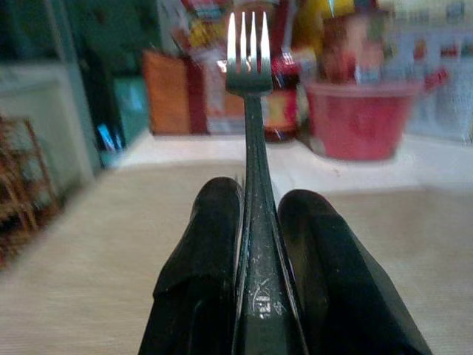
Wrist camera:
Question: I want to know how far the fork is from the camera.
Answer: Approximately 6.4 centimetres.

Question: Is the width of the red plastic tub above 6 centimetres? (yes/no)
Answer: yes

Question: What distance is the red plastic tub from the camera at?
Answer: 30.6 centimetres from the camera.

